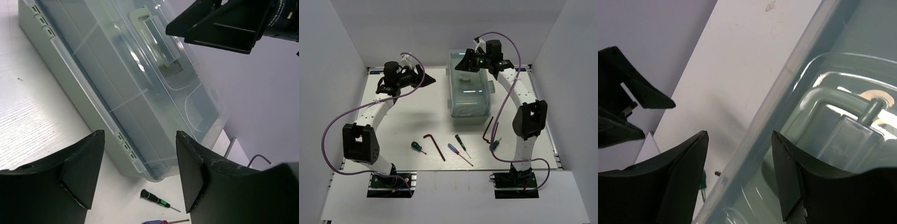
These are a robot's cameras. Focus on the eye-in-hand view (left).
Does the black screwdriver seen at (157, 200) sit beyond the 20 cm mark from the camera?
Yes
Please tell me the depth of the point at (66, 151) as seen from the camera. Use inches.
Its depth is about 3.8 in.
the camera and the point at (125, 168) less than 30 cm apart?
No
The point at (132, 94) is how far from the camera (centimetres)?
Estimated at 27.3 cm.
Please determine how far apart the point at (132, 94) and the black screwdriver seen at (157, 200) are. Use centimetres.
Straight line: 30.1 cm.
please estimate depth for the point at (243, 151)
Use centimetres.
The depth is 86.3 cm.
